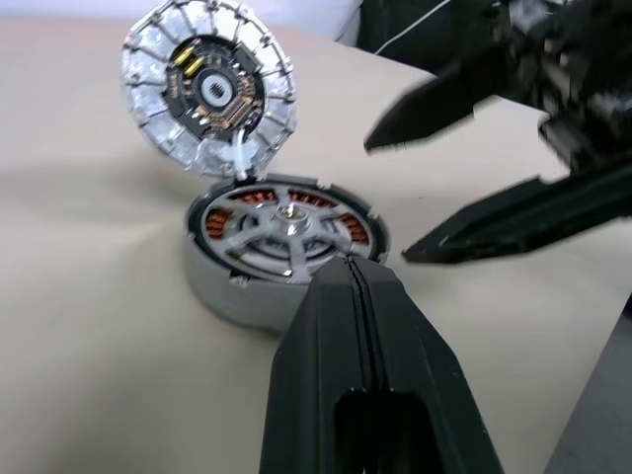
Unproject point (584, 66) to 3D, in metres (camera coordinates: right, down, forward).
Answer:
(0.086, -0.055, 0.121)

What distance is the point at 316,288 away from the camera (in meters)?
0.078

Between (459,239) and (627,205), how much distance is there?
49 millimetres

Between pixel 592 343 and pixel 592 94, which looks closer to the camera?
pixel 592 94

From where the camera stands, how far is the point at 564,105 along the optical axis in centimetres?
14.0

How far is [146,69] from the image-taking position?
0.176 meters

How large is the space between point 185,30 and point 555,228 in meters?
0.182

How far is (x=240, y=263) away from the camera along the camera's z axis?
0.502 ft

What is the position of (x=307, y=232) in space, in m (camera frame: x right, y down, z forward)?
(-0.003, -0.003, 0.174)

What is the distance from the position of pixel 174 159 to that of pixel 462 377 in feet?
0.539

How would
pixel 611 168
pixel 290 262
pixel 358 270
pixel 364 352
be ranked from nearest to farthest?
1. pixel 364 352
2. pixel 358 270
3. pixel 611 168
4. pixel 290 262

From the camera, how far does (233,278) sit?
0.145 m

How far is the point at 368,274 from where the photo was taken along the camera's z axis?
81 millimetres

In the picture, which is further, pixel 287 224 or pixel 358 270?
pixel 287 224

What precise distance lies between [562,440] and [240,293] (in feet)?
0.431

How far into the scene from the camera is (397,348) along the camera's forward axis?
0.207 ft

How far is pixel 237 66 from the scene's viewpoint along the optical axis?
0.205 meters

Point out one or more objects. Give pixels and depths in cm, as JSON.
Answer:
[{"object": "lid", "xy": [207, 87], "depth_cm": 19.6}]
